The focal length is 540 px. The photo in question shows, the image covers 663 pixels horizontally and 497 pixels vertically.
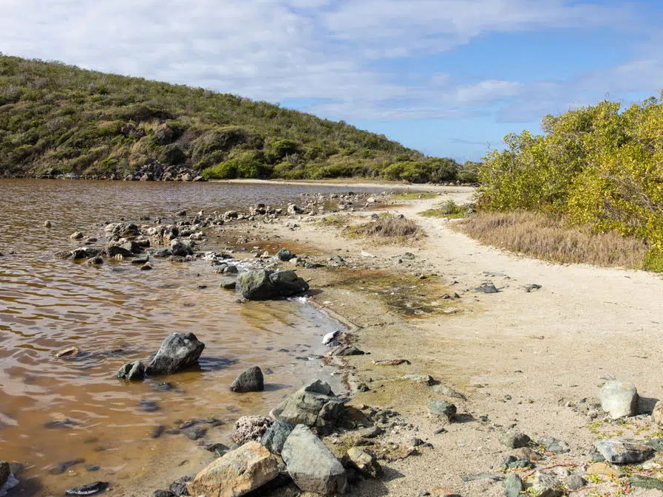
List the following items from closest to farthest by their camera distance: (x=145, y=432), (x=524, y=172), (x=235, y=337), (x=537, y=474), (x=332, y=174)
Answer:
(x=537, y=474), (x=145, y=432), (x=235, y=337), (x=524, y=172), (x=332, y=174)

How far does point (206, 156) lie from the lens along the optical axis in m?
62.2

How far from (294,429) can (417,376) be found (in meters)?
2.50

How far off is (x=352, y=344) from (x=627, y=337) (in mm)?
4056

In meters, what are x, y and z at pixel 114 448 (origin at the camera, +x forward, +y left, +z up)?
(5.30, 2.17, -2.00)

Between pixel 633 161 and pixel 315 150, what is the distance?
179 ft

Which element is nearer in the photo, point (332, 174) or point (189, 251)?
point (189, 251)

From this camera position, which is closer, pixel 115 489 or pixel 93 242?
pixel 115 489

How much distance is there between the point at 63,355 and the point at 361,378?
14.3 feet

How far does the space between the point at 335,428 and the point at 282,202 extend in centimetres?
2882

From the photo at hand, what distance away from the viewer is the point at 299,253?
16689mm

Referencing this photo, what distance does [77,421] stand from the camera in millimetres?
5846

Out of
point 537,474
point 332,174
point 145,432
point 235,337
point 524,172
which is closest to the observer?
point 537,474

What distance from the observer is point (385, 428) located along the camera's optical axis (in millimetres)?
5634

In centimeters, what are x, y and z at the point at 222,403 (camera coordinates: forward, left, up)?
(648, 133, -187)

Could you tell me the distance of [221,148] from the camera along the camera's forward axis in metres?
64.4

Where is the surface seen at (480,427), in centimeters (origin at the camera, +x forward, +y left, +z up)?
(555, -149, -180)

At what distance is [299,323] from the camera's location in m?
9.96

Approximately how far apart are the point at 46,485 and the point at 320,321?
5.98 meters

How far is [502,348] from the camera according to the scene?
319 inches

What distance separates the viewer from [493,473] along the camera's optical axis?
4564mm

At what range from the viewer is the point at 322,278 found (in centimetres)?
1336

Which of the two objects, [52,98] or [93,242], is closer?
[93,242]
